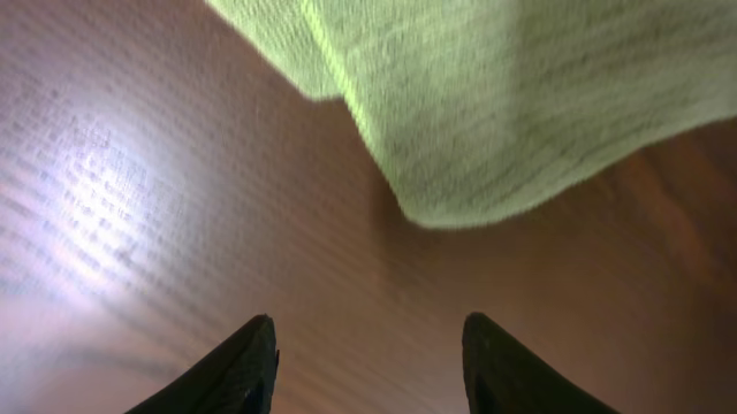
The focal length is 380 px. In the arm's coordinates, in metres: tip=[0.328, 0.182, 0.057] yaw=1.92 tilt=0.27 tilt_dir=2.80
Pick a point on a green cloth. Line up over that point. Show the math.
Green cloth: at (504, 92)
Going straight down, the gripper lands at: (337, 250)
Error right in the picture ≈ 0.065 m
Error up in the picture ≈ 0.066 m
Picture right, in the arm's axes = (cos(yaw), sin(yaw)) = (cos(1.92), sin(1.92)) = (-0.342, 0.940)
Picture up, in the arm's axes = (-sin(yaw), cos(yaw)) = (-0.940, -0.342)
Move = error right × picture right + error up × picture up = 0.065 × (-0.342, 0.940) + 0.066 × (-0.940, -0.342) = (-0.084, 0.039) m
Goal = tip + move = (0.328, 0.182) + (-0.084, 0.039) = (0.244, 0.221) m
Distance to move = √((-0.084)² + 0.039²) = 0.093 m
Lined up to begin with (within 0.02 m)? 0.093 ≥ 0.02, so no
